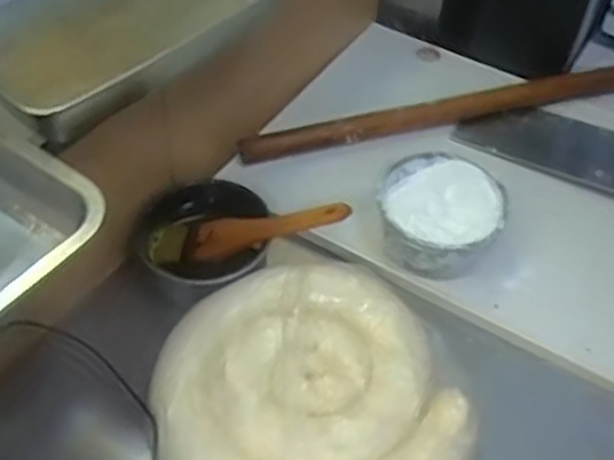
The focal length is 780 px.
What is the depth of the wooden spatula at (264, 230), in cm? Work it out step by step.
Opposite edges: (182, 247), (351, 212)
True span ≈ 17.6 cm
Apparent span = √((351 - 182)² + (247 - 212)²) = 173 px
Depth = focal length × true span / apparent span = 780 × 17.6 / 173 = 79.4 cm
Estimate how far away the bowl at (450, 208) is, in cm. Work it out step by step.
Opposite edges: (378, 209), (507, 209)
True span ≈ 13.8 cm
Apparent span = 507 - 378 = 129 px
Depth = focal length × true span / apparent span = 780 × 13.8 / 129 = 83.4 cm
